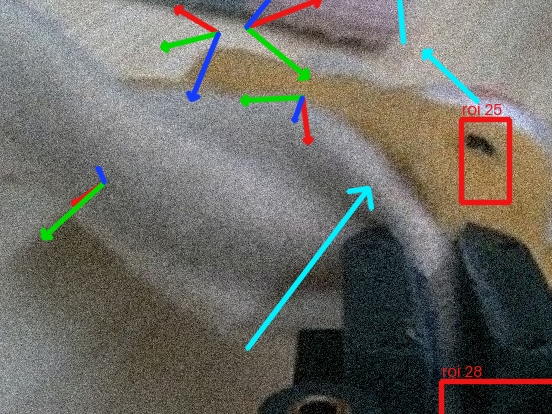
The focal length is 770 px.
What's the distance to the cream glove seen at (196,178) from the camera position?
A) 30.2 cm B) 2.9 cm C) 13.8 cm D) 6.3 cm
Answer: C
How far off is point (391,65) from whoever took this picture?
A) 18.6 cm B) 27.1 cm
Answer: B
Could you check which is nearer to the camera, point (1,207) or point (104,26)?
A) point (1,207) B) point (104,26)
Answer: A
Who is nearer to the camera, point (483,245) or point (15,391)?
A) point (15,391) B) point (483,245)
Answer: B
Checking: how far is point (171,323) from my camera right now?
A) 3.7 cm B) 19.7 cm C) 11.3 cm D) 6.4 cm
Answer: B
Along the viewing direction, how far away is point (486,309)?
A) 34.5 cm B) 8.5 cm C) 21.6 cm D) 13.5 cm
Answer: B
